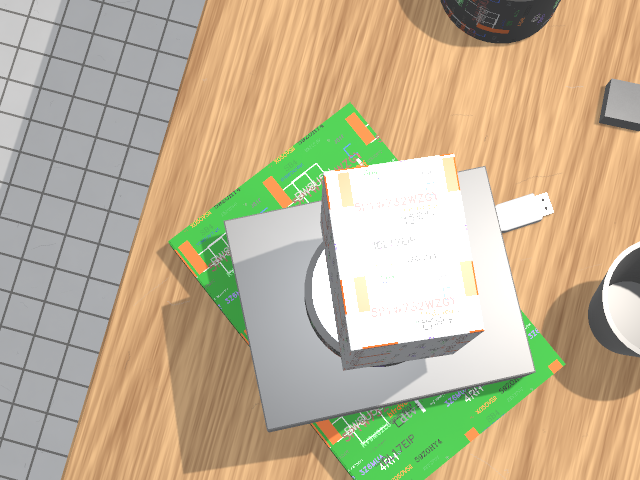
The point at <93, 79> closer than 690 millimeters to the lens?
Answer:
no
The box at <399, 261> closer than 300 millimeters to the lens?
Answer:
no
The plug at <523, 211> closer than 400 millimeters to the lens?
Answer:
no
The point at <317, 230> closer than 400 millimeters to the lens?
Answer:
no
The point at <251, 183> closer than 1800 millimeters to the lens?
Answer:
yes
The point at <63, 424> closer than 4000 millimeters to the lens?
Answer:
yes
From the camera, how far is the point at <384, 391>?
Answer:
about 753 millimeters
Can you tell how far the point at <94, 232> is from the camera?
Answer:
about 1634 millimeters
